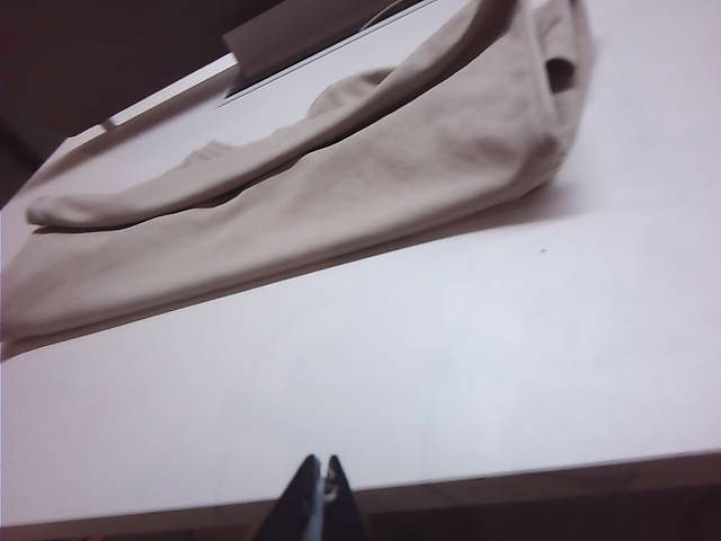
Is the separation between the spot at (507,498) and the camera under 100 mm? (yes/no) no
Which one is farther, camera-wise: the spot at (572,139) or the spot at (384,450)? spot at (572,139)
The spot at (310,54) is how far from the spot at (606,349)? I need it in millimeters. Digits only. 597
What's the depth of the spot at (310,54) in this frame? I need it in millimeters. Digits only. 684
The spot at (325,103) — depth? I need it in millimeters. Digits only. 491
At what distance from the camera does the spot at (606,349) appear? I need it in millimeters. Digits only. 209
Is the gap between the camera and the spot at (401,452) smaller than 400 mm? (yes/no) yes
